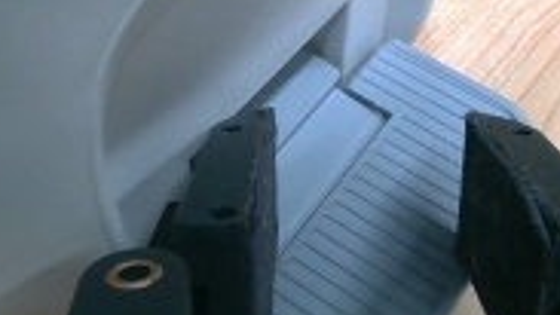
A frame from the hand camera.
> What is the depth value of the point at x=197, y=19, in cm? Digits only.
8.4
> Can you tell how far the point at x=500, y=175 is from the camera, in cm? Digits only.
8.4
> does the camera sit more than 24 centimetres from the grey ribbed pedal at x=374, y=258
No.
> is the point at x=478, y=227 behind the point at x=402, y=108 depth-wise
No.
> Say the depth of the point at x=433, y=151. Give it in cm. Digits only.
11.6
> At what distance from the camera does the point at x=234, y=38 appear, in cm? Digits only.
9.5
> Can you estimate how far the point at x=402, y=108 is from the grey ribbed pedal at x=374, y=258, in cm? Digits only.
3.6
